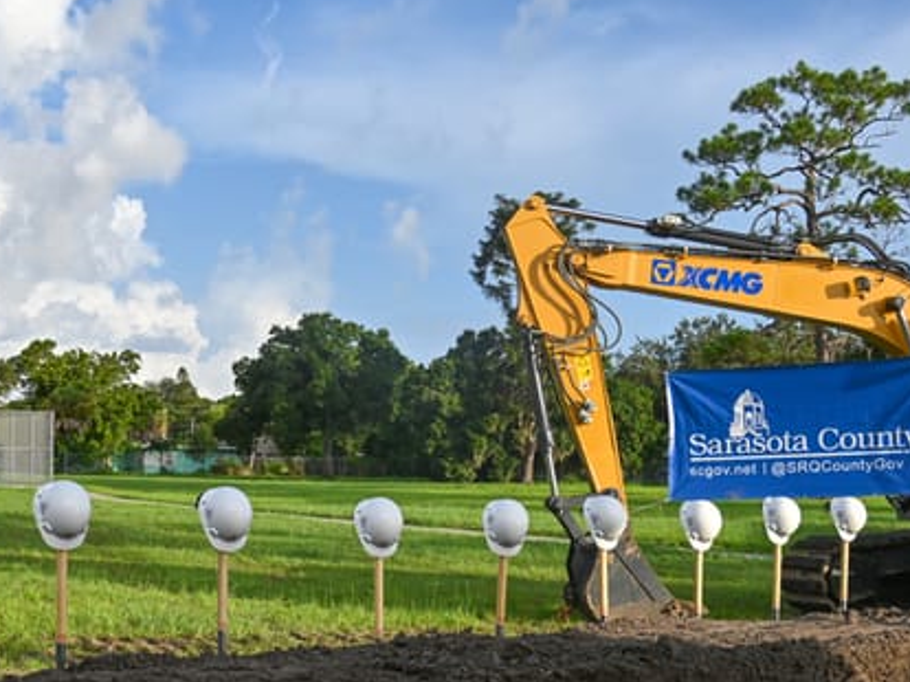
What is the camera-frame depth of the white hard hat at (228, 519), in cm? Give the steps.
Opposite edges: (224, 485), (224, 554)
Real size parallel to the image plane ≈ 35.1 cm
Size in pixels = 554 - 485 = 69 px
Focal length ≈ 1190 px
Depth = focal length × real size / size in pixels = 1190 × 35.1 / 69 = 605.3 cm
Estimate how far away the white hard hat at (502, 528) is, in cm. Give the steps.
Opposite edges: (505, 498), (505, 559)
Real size parallel to the image plane ≈ 35.3 cm
Size in pixels = 559 - 498 = 61 px
Depth = focal length × real size / size in pixels = 1190 × 35.3 / 61 = 688.6 cm
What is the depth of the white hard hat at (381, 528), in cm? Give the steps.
Opposite edges: (378, 496), (378, 560)
Real size parallel to the image plane ≈ 34.7 cm
Size in pixels = 560 - 496 = 64 px
Depth = focal length × real size / size in pixels = 1190 × 34.7 / 64 = 645.2 cm
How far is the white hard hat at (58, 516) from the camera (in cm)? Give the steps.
Opposite edges: (62, 480), (62, 552)
Real size parallel to the image plane ≈ 34.5 cm
Size in pixels = 552 - 480 = 72 px
Depth = focal length × real size / size in pixels = 1190 × 34.5 / 72 = 570.2 cm
